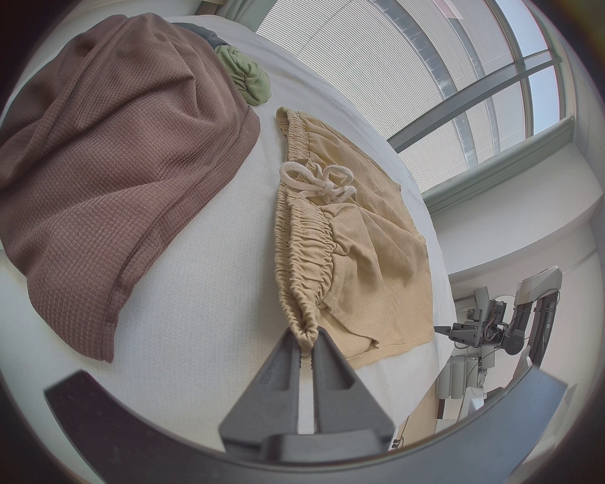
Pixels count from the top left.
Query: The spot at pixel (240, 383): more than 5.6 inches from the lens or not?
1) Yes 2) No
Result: 2
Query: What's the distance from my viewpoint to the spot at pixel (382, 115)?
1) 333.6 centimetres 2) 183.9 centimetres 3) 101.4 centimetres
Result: 3
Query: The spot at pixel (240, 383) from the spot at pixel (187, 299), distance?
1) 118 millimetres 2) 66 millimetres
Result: 2
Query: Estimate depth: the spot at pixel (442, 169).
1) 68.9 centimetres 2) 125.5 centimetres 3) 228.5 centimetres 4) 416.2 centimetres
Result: 2
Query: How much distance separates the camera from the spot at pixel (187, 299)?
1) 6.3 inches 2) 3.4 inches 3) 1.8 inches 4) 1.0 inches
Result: 2
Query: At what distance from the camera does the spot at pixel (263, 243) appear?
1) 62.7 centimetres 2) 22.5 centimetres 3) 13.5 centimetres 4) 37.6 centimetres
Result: 3
